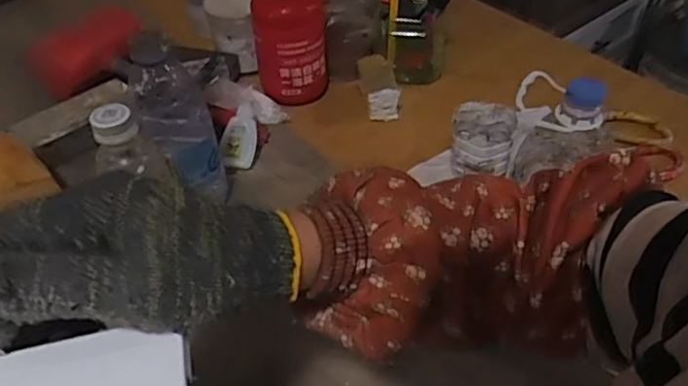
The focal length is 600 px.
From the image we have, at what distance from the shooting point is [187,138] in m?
0.559

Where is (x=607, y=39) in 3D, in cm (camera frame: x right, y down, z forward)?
(86.1, -50.2, 190.5)

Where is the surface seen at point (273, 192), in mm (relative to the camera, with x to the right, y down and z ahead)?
(-76, -1, 656)

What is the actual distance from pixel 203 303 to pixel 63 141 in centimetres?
50.8

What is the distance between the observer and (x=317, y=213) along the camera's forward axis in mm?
293

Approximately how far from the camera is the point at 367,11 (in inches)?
31.88

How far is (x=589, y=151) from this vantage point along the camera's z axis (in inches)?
24.14

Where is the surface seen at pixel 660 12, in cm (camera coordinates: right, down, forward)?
(112.0, -64.1, 205.6)

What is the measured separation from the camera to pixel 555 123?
541mm

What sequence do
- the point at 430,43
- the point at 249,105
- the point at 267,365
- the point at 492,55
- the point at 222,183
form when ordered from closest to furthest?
the point at 267,365, the point at 222,183, the point at 249,105, the point at 430,43, the point at 492,55

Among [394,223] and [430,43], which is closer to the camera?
[394,223]

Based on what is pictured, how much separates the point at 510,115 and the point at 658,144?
20.5 cm

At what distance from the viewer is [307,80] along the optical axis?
0.744 metres

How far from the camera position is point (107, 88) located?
71.1 centimetres

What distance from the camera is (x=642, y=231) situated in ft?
0.928

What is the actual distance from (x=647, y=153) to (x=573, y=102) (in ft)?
0.785

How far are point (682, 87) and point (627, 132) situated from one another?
123.5 centimetres

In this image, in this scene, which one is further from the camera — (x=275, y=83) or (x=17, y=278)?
(x=275, y=83)

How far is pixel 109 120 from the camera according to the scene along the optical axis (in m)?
0.472

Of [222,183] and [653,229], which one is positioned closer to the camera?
[653,229]

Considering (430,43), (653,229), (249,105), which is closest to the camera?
(653,229)

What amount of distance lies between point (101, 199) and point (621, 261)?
0.766ft

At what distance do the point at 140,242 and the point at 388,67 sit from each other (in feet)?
1.916
